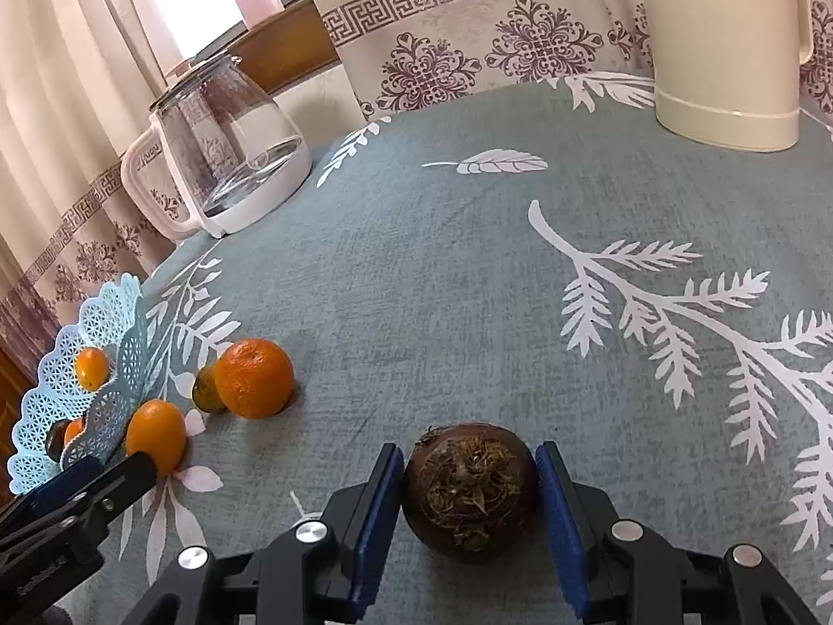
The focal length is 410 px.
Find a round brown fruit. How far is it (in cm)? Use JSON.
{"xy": [471, 487], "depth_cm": 10.3}
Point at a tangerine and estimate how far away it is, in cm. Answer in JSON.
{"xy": [252, 373], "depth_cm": 16.7}
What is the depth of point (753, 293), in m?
0.14
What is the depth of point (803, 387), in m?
0.11
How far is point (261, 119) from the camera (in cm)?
35.5
